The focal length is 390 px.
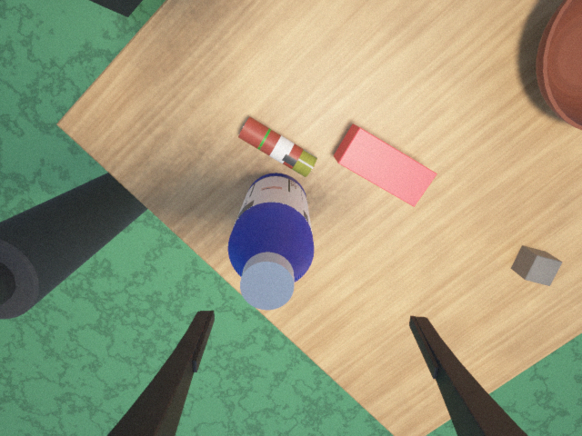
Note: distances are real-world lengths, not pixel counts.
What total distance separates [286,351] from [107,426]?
2.364 feet

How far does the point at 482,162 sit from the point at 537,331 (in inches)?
7.98

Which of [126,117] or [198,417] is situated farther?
[198,417]

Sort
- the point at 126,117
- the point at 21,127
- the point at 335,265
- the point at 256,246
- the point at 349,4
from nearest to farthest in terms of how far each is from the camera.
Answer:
the point at 256,246 → the point at 349,4 → the point at 126,117 → the point at 335,265 → the point at 21,127

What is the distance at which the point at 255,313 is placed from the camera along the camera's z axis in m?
1.281

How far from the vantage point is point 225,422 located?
4.661 feet

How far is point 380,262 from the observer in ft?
1.306

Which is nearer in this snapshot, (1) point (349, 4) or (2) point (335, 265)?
(1) point (349, 4)

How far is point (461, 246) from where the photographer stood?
39.3 centimetres

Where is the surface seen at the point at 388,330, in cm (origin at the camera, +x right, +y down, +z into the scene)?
(10.5, 12.0, 42.3)

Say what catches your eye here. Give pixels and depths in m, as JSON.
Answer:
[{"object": "block", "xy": [384, 165], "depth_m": 0.329}, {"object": "bottle", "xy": [272, 241], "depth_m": 0.237}, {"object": "battery", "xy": [277, 147], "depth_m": 0.341}, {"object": "cube", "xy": [536, 265], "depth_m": 0.371}]

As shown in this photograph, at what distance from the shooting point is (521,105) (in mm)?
351

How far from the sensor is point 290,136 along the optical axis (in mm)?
359

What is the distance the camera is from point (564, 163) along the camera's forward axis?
0.368 m

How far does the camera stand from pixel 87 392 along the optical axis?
4.516ft

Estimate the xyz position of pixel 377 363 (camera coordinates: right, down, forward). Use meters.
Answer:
(0.096, 0.161, 0.436)

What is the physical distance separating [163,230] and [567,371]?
1435 mm

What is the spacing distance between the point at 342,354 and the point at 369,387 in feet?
0.180
